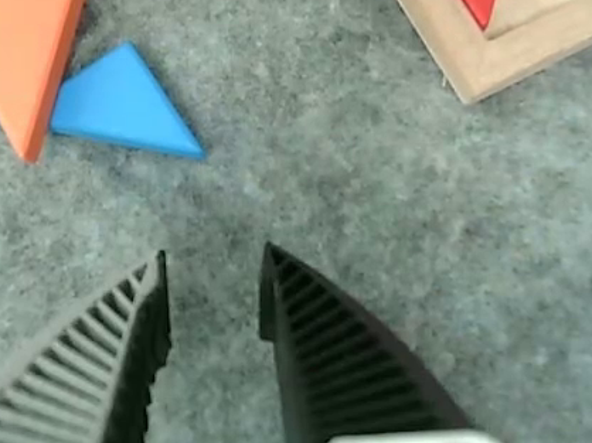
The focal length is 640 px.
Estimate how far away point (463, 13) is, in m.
0.153
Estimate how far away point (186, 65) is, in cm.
16.2
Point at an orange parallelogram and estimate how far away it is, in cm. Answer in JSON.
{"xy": [20, 7], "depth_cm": 14.7}
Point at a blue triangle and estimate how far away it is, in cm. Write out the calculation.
Pixel: (122, 102)
Edges: (126, 146), (142, 58)
Size in the image = sqrt((142 - 126)**2 + (146 - 58)**2) = 89 px
Physical size ~ 2.1 cm
Distance = focal length * physical size / size in the image = 640 * 2.1 / 89 = 15.1 cm
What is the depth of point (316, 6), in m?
0.165
